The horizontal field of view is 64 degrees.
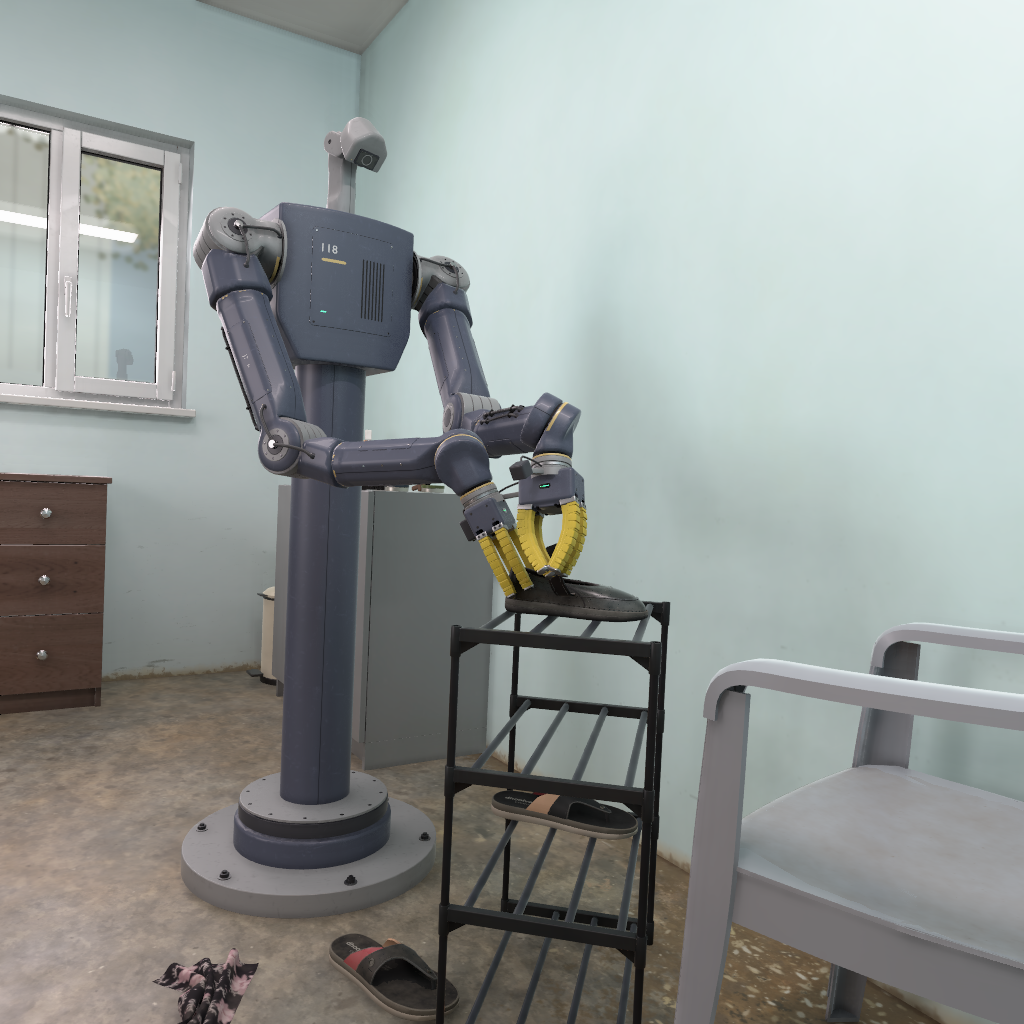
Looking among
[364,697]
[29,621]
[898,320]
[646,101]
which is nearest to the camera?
[898,320]

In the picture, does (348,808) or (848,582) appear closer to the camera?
(848,582)

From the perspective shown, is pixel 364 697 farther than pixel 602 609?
Yes

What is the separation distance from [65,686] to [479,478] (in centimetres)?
217.2

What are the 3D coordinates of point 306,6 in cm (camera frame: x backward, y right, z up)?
(-327.7, -81.7, 201.0)

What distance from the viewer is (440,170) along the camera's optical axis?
2933 millimetres

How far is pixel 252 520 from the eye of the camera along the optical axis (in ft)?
11.43

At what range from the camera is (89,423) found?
3146 mm

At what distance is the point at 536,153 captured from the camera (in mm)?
2398

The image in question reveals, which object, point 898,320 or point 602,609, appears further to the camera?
point 898,320

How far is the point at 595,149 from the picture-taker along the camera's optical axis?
215.5 centimetres

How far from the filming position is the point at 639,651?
108.6cm

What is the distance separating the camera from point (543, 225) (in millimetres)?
2358

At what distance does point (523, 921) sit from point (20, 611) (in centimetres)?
229.5

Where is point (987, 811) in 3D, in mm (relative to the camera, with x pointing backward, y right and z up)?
(-1127, 650, -409)

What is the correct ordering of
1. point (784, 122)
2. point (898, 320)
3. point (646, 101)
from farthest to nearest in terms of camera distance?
point (646, 101), point (784, 122), point (898, 320)

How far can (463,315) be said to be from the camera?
1781mm

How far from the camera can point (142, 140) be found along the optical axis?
327.1 cm

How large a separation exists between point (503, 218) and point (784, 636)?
1.59 m

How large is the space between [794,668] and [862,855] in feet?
0.95

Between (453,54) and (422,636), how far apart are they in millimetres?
2007

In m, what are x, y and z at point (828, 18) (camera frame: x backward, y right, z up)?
(-1.546, 0.594, 0.926)

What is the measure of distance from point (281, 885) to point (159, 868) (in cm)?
32.8
